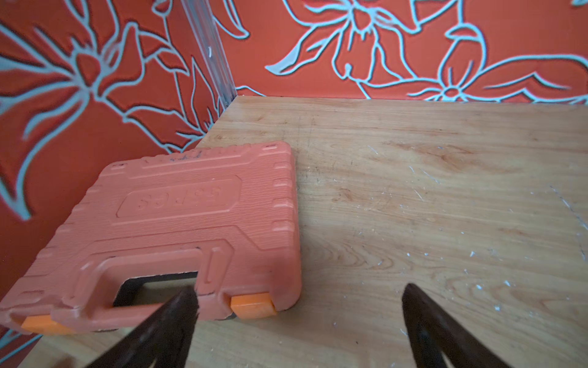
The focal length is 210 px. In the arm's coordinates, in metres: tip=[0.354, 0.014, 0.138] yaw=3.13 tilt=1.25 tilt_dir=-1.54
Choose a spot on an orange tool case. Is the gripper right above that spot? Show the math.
Orange tool case: pixel (191, 223)
Where the gripper would land: (312, 341)
Offset right in the image ~ -0.115 m
Offset up in the image ~ 0.084 m
Image right, in the arm's axes = (cos(yaw), sin(yaw)) = (cos(3.13), sin(3.13)) = (-1.000, 0.012)
Image up, in the arm's axes = (-sin(yaw), cos(yaw)) = (-0.012, -1.000)
Move = offset right * image right + offset up * image up = -0.115 * (-1.000, 0.012) + 0.084 * (-0.012, -1.000) = (0.114, -0.085) m
Target = tip + move = (0.354, 0.014) + (0.114, -0.085) = (0.468, -0.071) m
Distance to move = sqrt(0.114**2 + (-0.085)**2) = 0.142 m
Lined up (within 0.02 m)? 0.142 >= 0.02, so no
